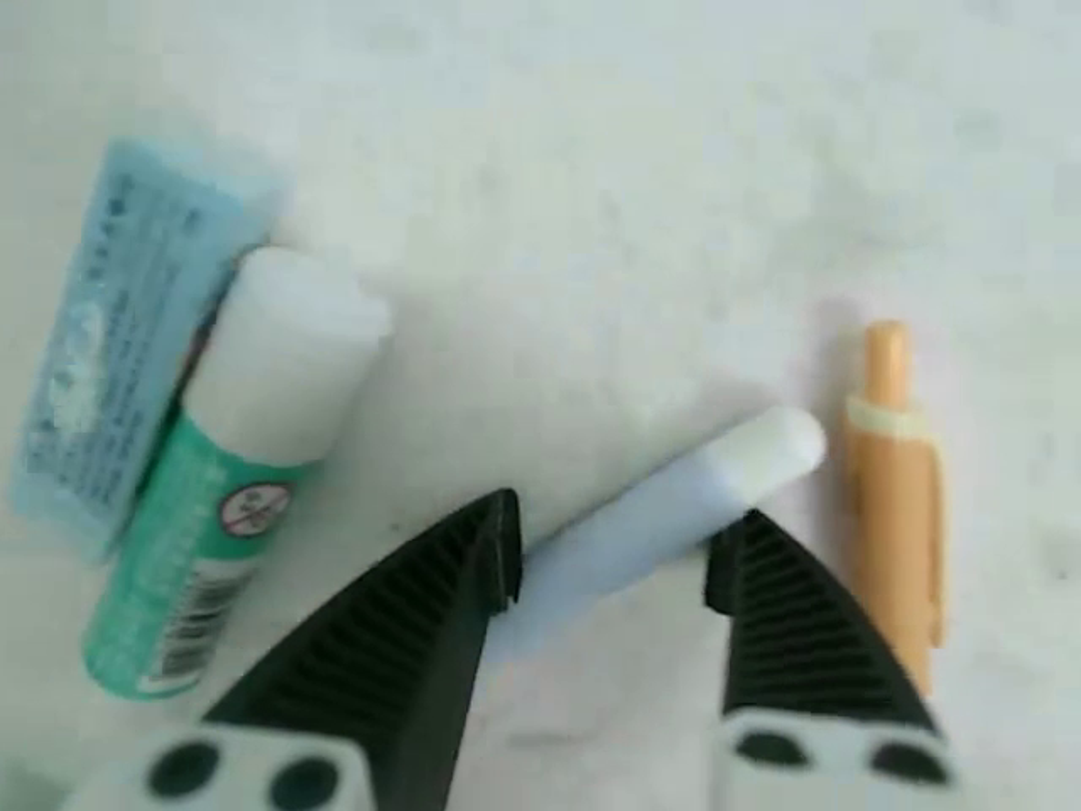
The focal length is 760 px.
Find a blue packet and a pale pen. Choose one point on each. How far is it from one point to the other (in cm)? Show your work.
Blue packet: pixel (119, 338), depth ~ 9.1 cm
Pale pen: pixel (676, 497), depth ~ 11.4 cm
Offset in the image plane ~ 7.4 cm
Depth offset = 11.4 - 9.1 = 2.3 cm
Distance = sqrt(offset in the image plane**2 + depth offset**2) = sqrt(7.4**2 + 2.3**2) = 7.7 cm
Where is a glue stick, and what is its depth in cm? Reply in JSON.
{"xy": [239, 458], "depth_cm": 9.6}
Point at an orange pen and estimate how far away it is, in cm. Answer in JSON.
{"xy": [896, 490], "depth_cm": 10.5}
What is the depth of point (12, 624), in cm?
13.4
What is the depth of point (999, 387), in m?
0.107
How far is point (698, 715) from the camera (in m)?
0.137
